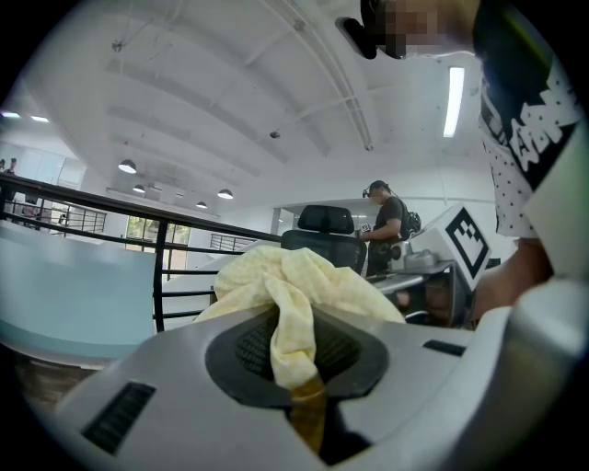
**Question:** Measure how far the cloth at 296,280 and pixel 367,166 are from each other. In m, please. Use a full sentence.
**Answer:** The segment joining the cloth at 296,280 and pixel 367,166 has a length of 3.57m.

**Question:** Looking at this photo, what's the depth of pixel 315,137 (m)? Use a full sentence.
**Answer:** Pixel 315,137 appears at a camera distance of 2.93m.

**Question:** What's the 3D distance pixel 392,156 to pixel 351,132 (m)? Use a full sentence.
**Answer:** Taking depth into account, pixel 392,156 and pixel 351,132 are 1.08m apart.

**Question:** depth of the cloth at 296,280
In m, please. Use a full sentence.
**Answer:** The cloth at 296,280 is at a depth of 0.11m.

